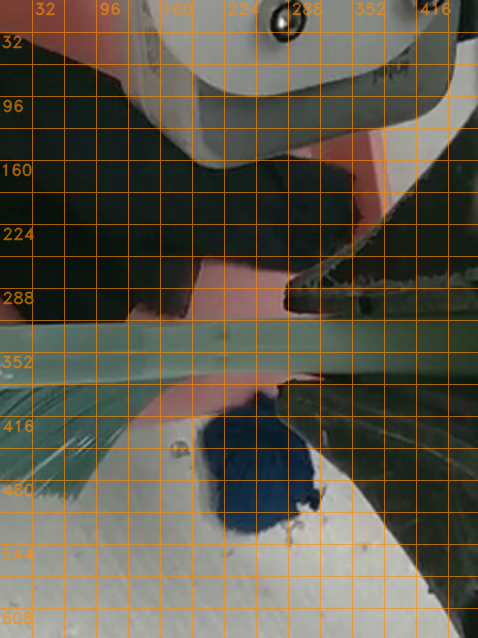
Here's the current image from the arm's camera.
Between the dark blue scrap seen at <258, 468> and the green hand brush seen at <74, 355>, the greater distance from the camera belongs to the dark blue scrap.
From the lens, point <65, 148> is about 235 mm away.
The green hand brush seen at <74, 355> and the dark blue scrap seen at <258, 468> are 140 mm apart.
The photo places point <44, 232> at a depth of 240 mm.
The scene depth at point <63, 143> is 235 mm.
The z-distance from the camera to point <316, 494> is 266 mm.
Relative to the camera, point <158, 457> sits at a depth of 254 mm.
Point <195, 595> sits 249 mm from the camera.
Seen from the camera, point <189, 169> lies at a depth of 246 mm.
